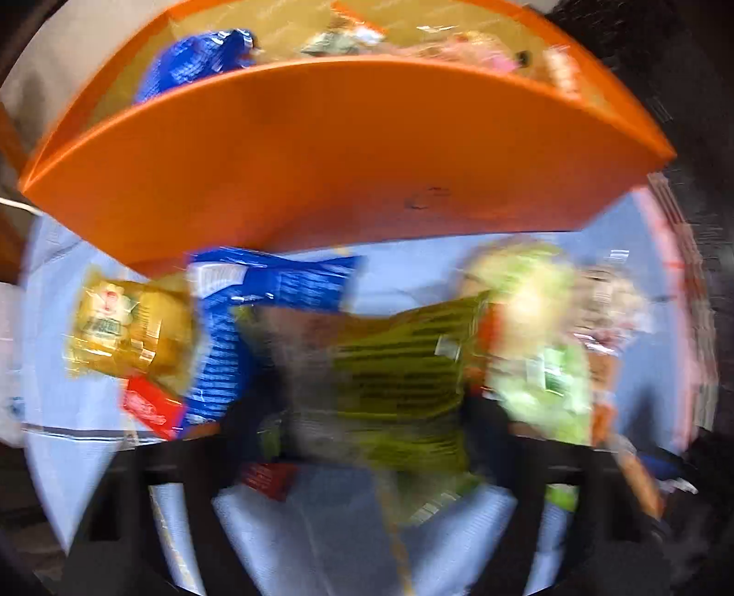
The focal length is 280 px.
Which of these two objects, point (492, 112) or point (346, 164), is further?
point (346, 164)

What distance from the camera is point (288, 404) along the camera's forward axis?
3.97 inches

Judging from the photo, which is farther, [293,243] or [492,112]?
[293,243]

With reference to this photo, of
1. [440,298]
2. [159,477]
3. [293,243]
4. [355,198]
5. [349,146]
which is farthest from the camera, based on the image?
[440,298]

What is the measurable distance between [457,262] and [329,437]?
4.95 inches

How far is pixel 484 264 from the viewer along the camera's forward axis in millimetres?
129

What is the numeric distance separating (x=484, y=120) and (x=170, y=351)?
17.0cm

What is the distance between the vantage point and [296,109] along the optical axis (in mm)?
61

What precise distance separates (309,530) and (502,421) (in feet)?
0.426

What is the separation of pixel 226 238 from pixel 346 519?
164mm

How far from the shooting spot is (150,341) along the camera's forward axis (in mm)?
111

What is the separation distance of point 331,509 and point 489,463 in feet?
0.347

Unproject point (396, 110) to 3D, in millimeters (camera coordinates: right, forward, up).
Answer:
(8, 67, 53)

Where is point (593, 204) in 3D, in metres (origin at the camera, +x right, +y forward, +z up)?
(0.153, 0.139, 0.064)

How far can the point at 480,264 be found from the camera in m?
0.131

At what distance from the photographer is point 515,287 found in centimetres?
11.5

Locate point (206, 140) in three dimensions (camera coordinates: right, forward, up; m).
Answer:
(-0.045, 0.062, 0.045)

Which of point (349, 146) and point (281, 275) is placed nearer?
point (349, 146)

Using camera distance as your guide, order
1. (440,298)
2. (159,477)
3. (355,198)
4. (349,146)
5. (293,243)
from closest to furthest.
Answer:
1. (159,477)
2. (349,146)
3. (355,198)
4. (293,243)
5. (440,298)

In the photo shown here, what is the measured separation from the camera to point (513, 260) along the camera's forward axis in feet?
0.402

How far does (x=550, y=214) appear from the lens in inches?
5.90

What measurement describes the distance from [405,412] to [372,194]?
0.086m

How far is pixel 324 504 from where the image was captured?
12.6 centimetres
